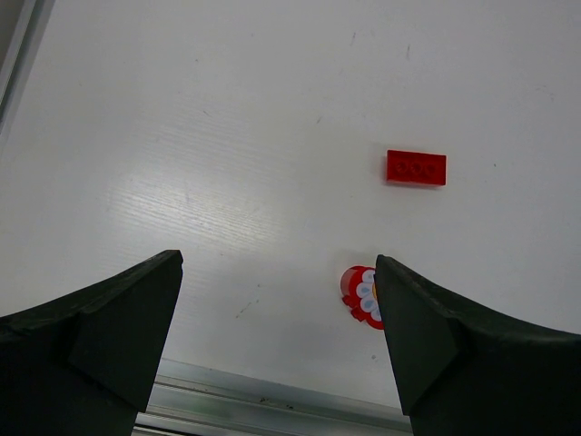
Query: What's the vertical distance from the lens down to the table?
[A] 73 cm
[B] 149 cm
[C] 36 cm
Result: [C] 36 cm
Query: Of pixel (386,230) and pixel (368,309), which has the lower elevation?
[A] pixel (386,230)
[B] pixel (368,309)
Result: [A] pixel (386,230)
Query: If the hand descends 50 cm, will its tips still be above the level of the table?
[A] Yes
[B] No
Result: [B] No
